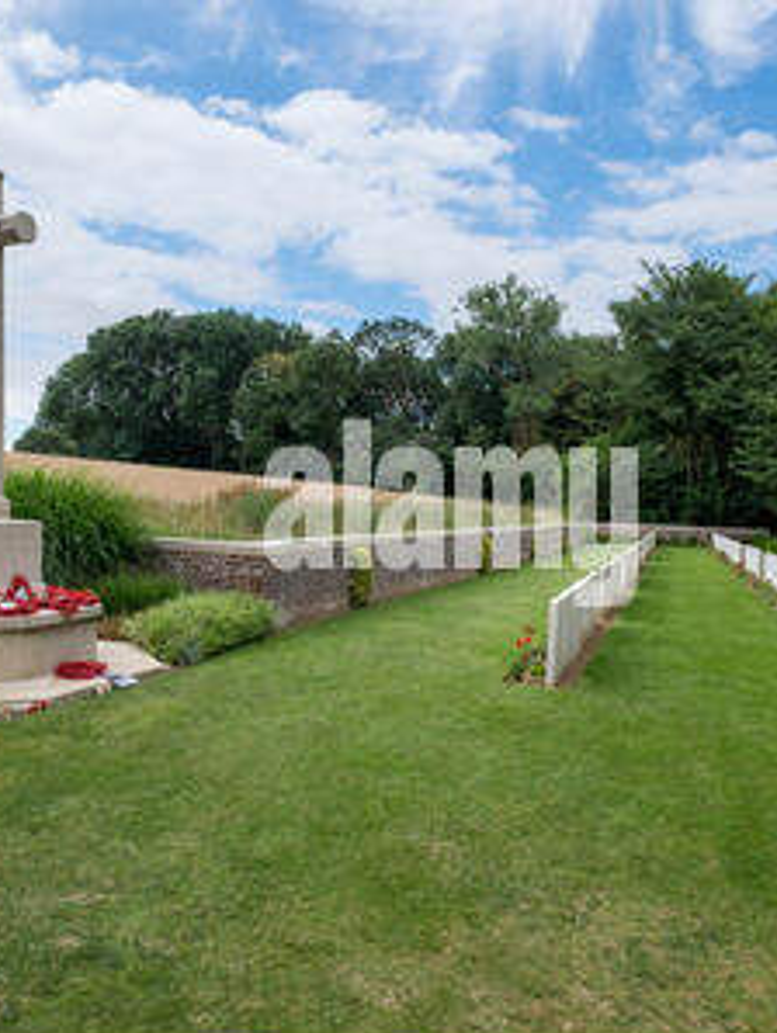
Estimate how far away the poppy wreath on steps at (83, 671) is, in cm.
567.2
